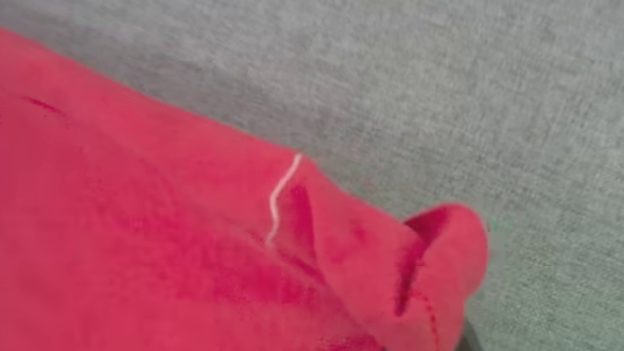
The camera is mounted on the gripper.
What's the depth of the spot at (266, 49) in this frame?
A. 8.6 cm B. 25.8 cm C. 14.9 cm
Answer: C
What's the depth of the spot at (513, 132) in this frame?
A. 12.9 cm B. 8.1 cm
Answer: A
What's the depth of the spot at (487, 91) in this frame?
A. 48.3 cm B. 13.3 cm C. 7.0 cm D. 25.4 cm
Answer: B
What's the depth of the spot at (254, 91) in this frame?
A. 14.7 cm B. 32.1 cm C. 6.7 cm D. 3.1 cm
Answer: A
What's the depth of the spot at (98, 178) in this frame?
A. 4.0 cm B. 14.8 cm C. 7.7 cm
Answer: B
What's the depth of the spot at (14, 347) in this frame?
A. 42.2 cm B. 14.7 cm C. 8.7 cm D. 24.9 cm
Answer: B
